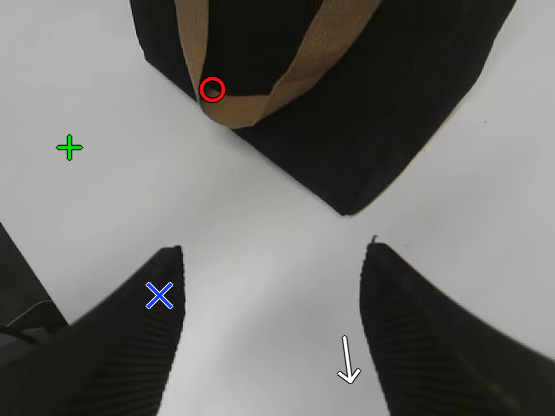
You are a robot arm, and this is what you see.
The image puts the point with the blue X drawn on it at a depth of four inches.
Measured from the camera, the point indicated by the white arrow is twelve inches away.
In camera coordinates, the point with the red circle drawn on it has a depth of twelve inches.
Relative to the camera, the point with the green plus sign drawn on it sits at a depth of fourteen inches.
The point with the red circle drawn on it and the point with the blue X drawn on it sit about nine inches from each other.
